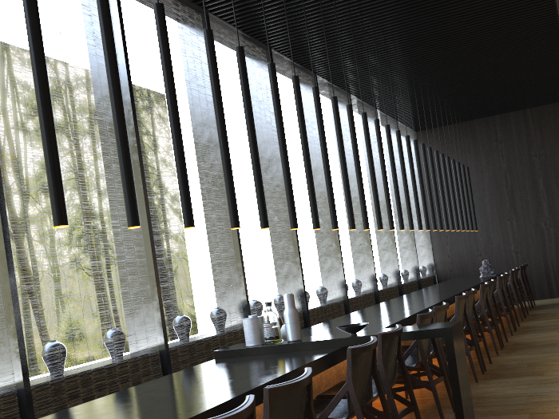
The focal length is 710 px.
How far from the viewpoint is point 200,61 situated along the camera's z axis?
7.22 meters

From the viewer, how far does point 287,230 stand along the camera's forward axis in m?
8.30

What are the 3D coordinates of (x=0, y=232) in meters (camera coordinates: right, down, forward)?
(-1.66, 0.14, 4.28)

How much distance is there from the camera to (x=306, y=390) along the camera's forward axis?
9.95 feet

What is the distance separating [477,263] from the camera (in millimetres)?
14800

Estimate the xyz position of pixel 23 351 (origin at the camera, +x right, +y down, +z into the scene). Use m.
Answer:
(-1.53, 0.85, 4.24)

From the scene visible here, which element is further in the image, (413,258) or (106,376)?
(413,258)

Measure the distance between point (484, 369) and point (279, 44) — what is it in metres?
4.39

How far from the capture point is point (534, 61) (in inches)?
427

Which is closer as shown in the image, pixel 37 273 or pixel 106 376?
pixel 106 376

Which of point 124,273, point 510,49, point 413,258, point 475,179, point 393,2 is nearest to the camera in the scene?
point 124,273

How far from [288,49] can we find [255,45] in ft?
1.71

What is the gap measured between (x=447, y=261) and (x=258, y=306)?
868 centimetres

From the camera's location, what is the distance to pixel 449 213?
1140cm

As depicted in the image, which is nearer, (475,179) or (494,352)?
(494,352)

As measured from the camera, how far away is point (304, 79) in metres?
9.69

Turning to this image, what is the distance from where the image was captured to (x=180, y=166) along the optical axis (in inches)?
156

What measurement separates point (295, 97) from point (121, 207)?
1.66m

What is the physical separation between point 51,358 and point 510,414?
128 inches

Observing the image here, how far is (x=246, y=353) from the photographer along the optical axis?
509 cm

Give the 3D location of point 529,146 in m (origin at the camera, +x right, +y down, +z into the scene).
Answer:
(5.14, -1.29, 14.46)

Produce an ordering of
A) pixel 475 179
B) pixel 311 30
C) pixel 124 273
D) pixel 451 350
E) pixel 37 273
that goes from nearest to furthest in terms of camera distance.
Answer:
1. pixel 451 350
2. pixel 124 273
3. pixel 311 30
4. pixel 475 179
5. pixel 37 273

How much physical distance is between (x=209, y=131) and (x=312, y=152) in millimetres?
2773
